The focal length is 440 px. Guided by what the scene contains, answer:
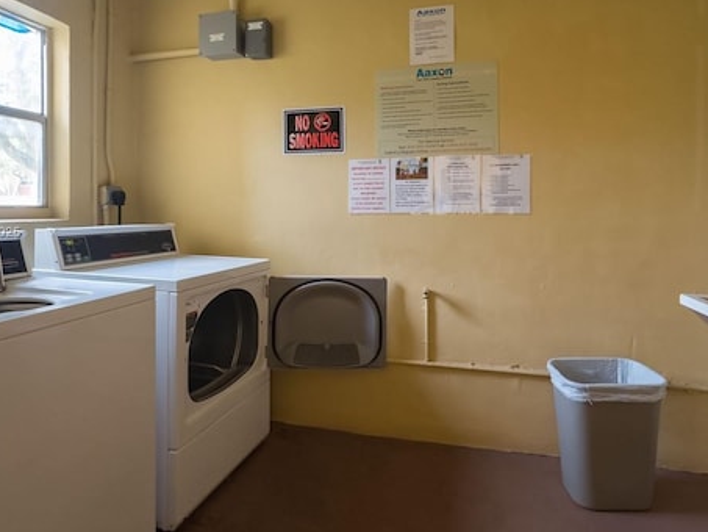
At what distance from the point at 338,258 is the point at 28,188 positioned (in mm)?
1568

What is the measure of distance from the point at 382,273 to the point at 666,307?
1248 millimetres

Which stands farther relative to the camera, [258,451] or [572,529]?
[258,451]

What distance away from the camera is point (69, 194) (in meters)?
2.08

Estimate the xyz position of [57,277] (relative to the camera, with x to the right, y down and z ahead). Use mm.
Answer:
(-1116, 41, 1569)

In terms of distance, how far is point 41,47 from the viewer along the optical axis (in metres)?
1.99

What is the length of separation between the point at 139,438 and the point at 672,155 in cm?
237

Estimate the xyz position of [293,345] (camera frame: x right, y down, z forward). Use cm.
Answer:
(-33, 40, 231)

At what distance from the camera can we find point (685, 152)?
77.7 inches

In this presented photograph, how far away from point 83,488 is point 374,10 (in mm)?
2271

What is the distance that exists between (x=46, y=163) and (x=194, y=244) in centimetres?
84

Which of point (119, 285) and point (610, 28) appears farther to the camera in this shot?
point (610, 28)

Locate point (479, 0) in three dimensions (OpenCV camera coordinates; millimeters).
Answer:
(586, -1261, 2041)

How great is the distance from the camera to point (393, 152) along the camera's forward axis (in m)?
2.18

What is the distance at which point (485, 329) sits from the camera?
2.20 m

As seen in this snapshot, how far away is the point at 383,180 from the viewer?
7.24 ft

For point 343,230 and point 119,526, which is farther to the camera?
point 343,230

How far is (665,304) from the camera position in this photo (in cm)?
206

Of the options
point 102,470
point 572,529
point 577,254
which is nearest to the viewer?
point 102,470

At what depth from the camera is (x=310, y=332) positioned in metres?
2.34

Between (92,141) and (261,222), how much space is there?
1.00 meters

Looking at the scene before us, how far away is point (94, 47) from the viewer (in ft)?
7.04

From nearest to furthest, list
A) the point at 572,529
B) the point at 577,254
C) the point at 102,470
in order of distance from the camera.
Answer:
the point at 102,470 < the point at 572,529 < the point at 577,254
